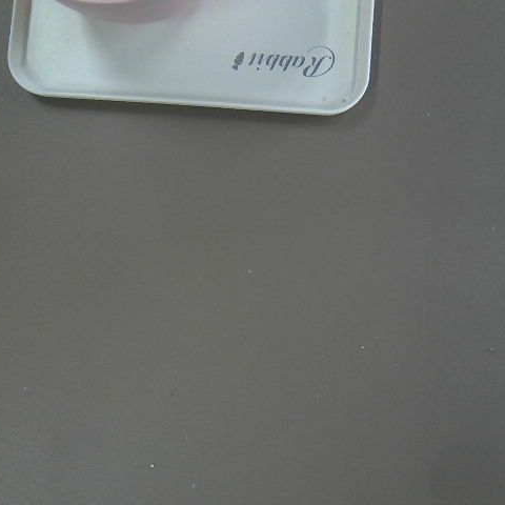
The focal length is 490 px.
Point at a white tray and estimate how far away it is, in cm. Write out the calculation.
Location: (181, 58)
Endpoints: (8, 57), (369, 57)
Apparent size = 369 - 8 = 361 px
Real size ~ 31.2 cm
Depth = focal length * real size / apparent size = 490 * 31.2 / 361 = 42.3 cm
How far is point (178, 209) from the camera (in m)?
0.42
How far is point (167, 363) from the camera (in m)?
0.41
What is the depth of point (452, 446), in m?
0.41
